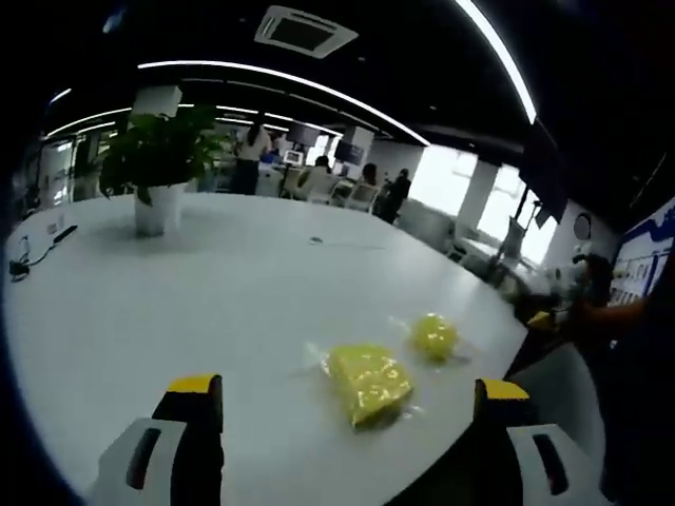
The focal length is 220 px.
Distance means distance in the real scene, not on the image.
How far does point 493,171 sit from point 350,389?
547.2 centimetres

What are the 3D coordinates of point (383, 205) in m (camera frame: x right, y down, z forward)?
(0.628, -1.288, 3.951)

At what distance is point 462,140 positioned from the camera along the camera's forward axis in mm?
3895

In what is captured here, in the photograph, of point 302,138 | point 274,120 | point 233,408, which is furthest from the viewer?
point 274,120

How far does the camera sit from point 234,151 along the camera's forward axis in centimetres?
218.9

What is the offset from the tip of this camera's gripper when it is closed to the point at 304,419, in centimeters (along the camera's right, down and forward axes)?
(-4.3, 9.7, 6.7)

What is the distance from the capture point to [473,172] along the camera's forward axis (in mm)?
4230

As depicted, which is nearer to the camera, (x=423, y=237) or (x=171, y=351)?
(x=171, y=351)

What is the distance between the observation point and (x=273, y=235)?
0.600m

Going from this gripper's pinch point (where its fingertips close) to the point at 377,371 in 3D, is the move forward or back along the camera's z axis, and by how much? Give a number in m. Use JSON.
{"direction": "forward", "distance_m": 0.105}

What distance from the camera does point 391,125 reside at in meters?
4.935

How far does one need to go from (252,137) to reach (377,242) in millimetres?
2340

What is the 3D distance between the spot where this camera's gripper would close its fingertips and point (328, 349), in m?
0.180

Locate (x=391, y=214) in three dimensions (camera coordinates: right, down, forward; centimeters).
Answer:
(78.5, -111.6, 398.0)

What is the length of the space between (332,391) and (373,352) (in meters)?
0.068

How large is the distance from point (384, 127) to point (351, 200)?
11.968ft

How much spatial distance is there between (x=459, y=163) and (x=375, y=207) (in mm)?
2642

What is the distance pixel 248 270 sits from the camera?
1.328ft

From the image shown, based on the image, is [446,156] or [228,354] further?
[446,156]

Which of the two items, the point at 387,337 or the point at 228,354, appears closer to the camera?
the point at 228,354

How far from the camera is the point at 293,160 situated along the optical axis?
10.133 feet

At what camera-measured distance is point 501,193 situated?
3.803 m

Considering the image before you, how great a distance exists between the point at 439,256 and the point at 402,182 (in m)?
3.172

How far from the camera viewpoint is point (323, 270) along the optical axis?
1.645 ft

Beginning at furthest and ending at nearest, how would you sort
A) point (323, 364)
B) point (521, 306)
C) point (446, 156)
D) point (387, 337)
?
1. point (446, 156)
2. point (521, 306)
3. point (387, 337)
4. point (323, 364)

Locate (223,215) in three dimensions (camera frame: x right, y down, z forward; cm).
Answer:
(-41.1, -19.4, 62.8)

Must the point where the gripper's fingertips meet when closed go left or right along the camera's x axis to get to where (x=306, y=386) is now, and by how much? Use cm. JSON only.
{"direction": "left", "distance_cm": 4.6}
